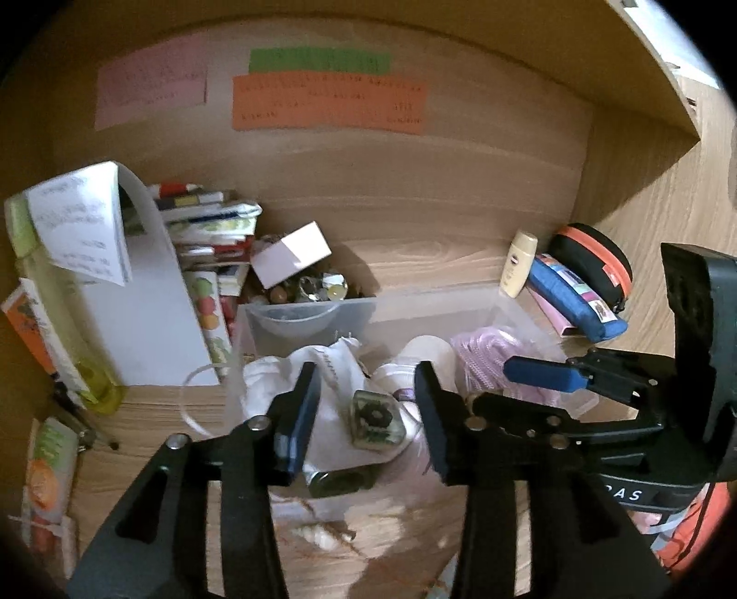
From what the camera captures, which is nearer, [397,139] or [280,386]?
[280,386]

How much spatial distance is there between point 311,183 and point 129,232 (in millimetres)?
195

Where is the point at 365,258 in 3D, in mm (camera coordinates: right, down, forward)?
(-3, -49, 355)

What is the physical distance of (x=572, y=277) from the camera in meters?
0.33

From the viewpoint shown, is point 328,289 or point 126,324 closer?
point 126,324

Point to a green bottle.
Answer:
[55,322]

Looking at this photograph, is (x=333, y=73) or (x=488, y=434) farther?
(x=333, y=73)

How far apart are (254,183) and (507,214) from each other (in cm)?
34.4

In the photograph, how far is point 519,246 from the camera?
0.36 m

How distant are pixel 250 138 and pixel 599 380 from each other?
14.15 inches

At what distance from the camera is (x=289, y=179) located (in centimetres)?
27.6

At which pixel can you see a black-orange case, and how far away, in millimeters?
[594,258], 307 millimeters

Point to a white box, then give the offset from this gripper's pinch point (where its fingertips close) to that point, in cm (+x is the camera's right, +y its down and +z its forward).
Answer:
(290, 253), offset (-7.1, -7.5, 11.8)

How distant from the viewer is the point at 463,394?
0.21 metres

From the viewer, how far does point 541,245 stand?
422 mm

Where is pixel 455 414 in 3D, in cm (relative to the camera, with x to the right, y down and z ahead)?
(2.9, 3.8, 8.5)

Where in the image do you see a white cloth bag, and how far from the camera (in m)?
[281, 373], 0.156 m

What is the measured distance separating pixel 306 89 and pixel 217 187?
5.46 inches

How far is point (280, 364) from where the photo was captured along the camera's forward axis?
0.17 meters

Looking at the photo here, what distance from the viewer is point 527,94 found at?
0.872ft

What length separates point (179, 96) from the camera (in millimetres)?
184
